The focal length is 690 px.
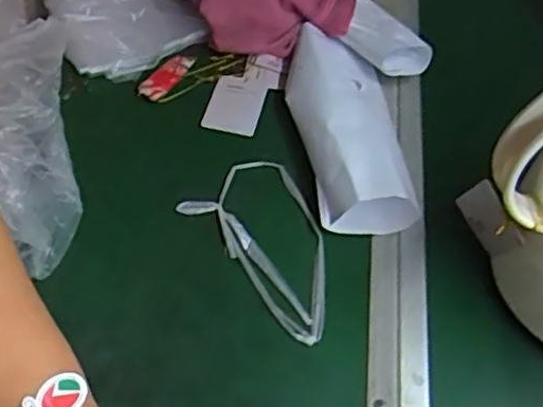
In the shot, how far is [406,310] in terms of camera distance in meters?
0.542

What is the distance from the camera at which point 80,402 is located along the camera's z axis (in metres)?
0.323

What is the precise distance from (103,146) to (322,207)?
0.666 feet

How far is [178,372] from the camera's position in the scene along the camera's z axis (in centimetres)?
50.4

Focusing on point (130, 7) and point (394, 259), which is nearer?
point (394, 259)

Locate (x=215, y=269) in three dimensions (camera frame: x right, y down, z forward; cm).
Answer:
(-4.6, 5.2, 55.6)

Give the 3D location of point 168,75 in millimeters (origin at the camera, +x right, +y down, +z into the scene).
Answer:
(-101, -126, 667)

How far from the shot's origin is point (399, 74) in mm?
663

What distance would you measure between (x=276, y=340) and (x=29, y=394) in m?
0.237

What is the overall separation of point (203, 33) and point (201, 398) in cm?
37.2

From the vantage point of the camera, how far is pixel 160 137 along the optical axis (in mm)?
626

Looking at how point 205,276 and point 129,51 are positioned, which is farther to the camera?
point 129,51

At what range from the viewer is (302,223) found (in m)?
0.577

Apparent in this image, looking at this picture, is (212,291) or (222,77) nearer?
(212,291)

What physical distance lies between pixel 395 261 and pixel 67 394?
0.316 m

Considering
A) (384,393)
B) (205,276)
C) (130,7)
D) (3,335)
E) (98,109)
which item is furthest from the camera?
(130,7)

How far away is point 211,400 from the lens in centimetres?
49.6

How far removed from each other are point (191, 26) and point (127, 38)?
6.7 centimetres

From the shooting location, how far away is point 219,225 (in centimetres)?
57.9

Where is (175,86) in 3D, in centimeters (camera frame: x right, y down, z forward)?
(-9.4, -11.5, 66.3)

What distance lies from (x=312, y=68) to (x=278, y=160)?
10.4cm

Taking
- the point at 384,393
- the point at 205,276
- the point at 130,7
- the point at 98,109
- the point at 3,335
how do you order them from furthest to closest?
1. the point at 130,7
2. the point at 98,109
3. the point at 205,276
4. the point at 384,393
5. the point at 3,335

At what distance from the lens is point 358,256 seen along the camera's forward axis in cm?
57.4
